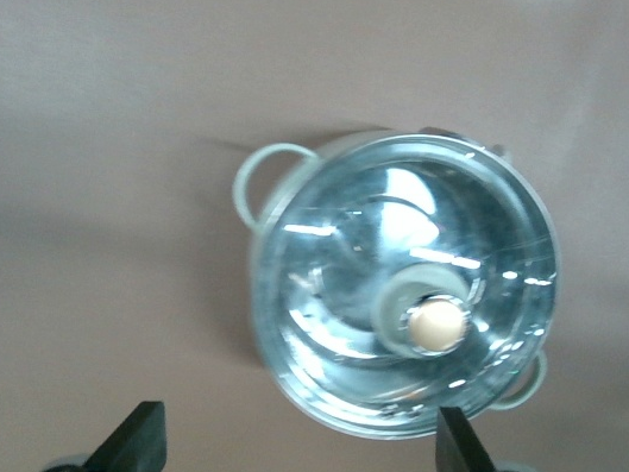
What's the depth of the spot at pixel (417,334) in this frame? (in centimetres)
28.7 centimetres
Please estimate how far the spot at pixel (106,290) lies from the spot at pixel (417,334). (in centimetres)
31.9 centimetres
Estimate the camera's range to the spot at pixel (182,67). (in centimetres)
43.1 centimetres
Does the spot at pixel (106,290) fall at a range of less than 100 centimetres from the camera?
yes
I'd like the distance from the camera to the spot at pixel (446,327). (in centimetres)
28.8 centimetres
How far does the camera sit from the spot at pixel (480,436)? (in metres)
0.532 metres
